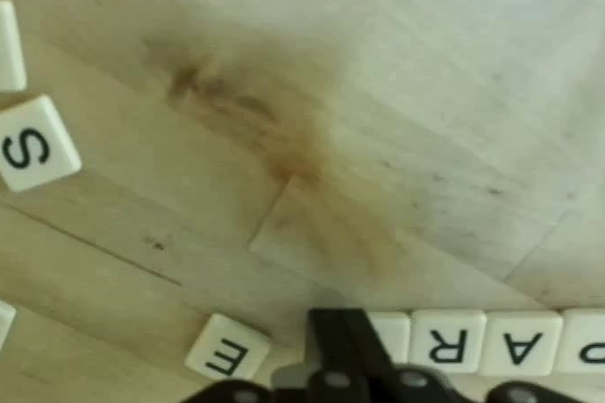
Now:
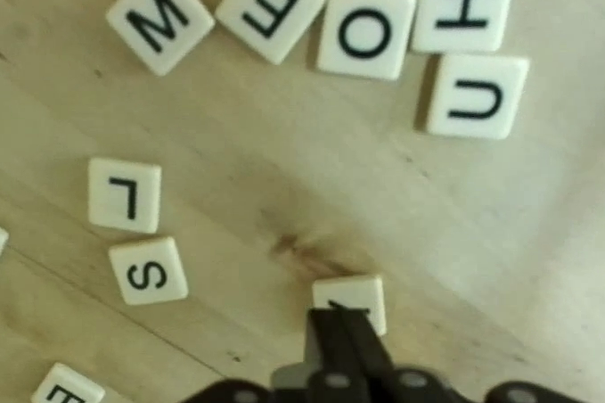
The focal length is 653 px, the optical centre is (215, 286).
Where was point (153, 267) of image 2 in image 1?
[31, 137]
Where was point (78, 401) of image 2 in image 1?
out of view
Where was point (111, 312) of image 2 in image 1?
[2, 209]
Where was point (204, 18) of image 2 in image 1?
out of view
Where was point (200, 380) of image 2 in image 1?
[126, 283]
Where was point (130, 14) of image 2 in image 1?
out of view
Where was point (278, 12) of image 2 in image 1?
out of view
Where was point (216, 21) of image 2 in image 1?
out of view
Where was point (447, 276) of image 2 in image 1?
[387, 93]
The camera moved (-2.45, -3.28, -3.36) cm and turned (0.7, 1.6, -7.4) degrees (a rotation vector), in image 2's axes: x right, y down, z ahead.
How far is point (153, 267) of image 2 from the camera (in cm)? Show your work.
Same point in image 1: (31, 137)
Lens distortion: small
With the camera's turn undone = (31, 137) rotated by (-0.7, -1.6, 7.4) degrees = (32, 120)
Parallax in y = 120 − 267 = -147 px
Pixels from centre = 120 − 286 = -166 px
Depth = (focal length × move down − pixels from centre × move ahead) / parallax = (653 × (-3.28) − (-166) × (-3.36)) / (-147) = (-2141.84 − 557.76) / (-147) = -2699.6 / (-147) = 18.4 cm
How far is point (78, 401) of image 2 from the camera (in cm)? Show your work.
Same point in image 1: out of view, so can't triangulate
Estimated depth ≈ 21.2 cm
